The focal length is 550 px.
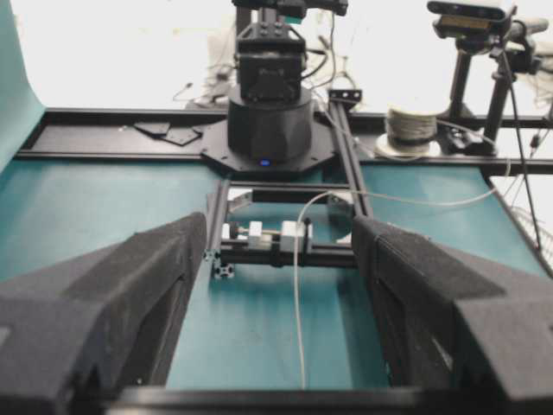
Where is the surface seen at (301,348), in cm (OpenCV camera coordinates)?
(3.1, 13.2, 50.0)

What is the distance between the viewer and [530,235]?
2.125ft

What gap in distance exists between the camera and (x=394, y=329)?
0.13 meters

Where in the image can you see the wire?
(298, 311)

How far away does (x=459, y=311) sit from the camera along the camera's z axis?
0.09m

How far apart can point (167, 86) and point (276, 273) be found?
27.35 inches

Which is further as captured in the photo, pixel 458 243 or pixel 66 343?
pixel 458 243

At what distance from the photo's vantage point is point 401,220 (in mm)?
680

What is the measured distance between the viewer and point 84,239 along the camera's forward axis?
0.63 metres

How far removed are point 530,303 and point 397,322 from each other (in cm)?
4.6

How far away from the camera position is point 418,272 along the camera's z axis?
4.24 inches

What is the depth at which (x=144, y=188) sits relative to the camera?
73.3cm

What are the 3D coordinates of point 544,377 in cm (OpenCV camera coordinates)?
(4.4, 2.7, 8.6)

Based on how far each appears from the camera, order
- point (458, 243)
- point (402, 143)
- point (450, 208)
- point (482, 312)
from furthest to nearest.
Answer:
point (402, 143) → point (450, 208) → point (458, 243) → point (482, 312)

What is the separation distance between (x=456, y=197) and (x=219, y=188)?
0.32 meters

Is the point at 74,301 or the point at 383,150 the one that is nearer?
the point at 74,301

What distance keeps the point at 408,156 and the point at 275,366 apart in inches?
16.22

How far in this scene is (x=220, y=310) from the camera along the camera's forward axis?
21.28 inches
